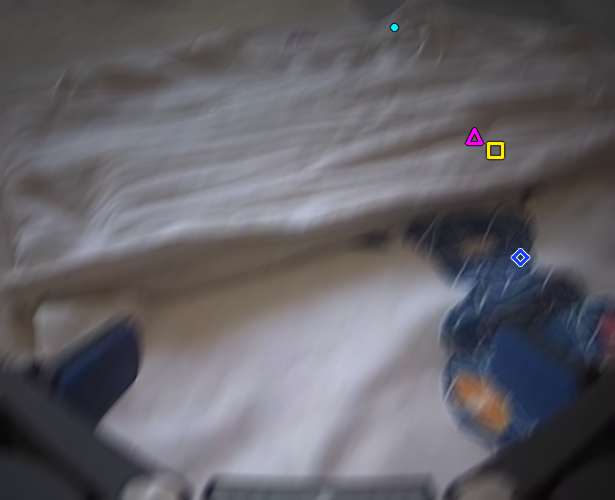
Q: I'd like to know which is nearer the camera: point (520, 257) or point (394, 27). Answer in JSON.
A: {"value": "point (520, 257)"}
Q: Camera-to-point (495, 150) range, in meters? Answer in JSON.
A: {"value_m": 0.296}
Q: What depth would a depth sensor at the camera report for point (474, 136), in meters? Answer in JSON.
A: {"value_m": 0.308}
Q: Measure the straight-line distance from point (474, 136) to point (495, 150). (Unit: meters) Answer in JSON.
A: {"value_m": 0.018}
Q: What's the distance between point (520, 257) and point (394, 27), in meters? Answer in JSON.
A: {"value_m": 0.228}
